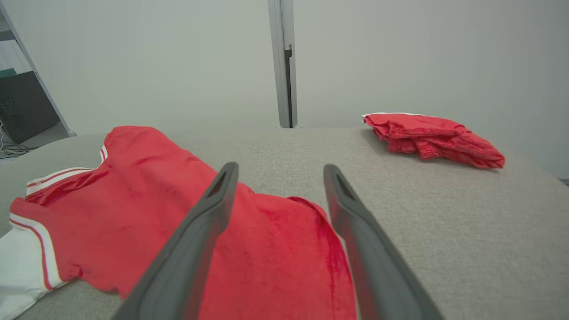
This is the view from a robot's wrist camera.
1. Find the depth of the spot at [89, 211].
26.1 cm
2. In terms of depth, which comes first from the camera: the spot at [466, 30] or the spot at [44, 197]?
the spot at [44, 197]
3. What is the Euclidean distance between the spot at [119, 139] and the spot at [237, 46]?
45.1 cm
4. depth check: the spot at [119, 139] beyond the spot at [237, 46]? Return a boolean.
false
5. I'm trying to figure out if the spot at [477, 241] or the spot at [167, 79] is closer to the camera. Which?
the spot at [477, 241]
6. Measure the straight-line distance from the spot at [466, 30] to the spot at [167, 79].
91.7 cm
